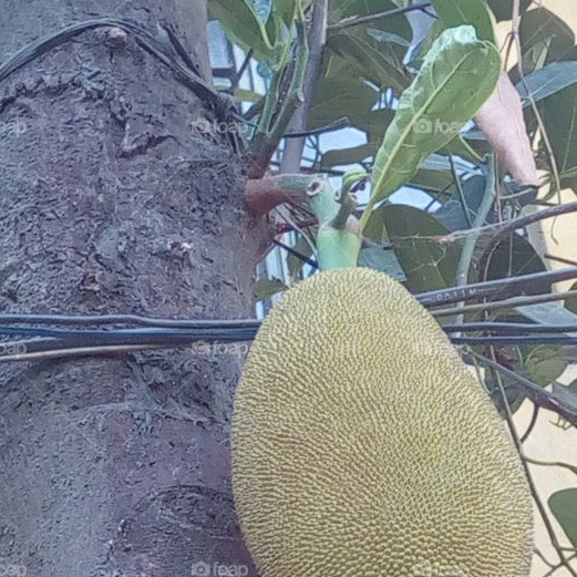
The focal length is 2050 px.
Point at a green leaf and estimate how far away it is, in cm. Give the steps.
Position in the image: (434, 106)
Edge pixels: (361, 226), (480, 40)
Apparent size = sqrt((480 - 361)^2 + (226 - 40)^2) = 221 px
True size ≈ 17.1 cm
Distance = focal length * true size / apparent size = 2050 * 17.1 / 221 = 158.6 cm
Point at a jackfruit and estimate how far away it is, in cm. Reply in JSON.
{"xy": [379, 481], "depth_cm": 144.2}
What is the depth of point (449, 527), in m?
1.424
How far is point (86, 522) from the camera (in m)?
1.510
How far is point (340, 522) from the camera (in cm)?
143.6
